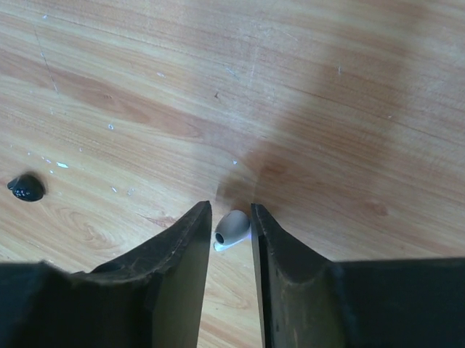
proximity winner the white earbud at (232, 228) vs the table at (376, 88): the table
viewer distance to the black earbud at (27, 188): 20 cm
